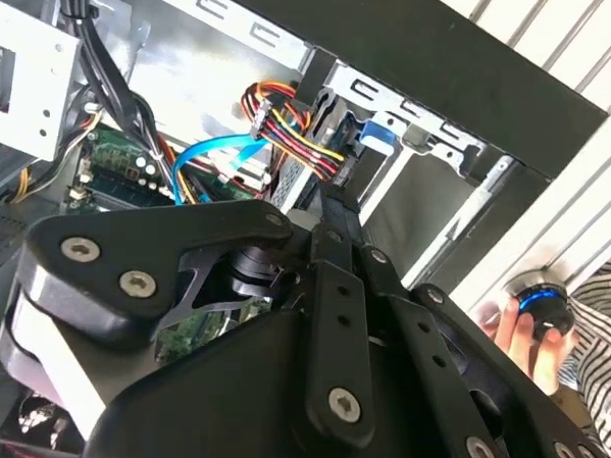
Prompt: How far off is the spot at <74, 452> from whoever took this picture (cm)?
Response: Somewhere near 33.3 cm.

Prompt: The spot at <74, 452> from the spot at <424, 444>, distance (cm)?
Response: ~36.9 cm

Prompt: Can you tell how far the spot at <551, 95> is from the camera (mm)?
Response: Its depth is about 172 mm.

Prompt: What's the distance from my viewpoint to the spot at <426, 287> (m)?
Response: I'd estimate 0.123 m.

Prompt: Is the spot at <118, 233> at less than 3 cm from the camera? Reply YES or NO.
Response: NO

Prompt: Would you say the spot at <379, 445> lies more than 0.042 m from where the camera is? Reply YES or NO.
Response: YES

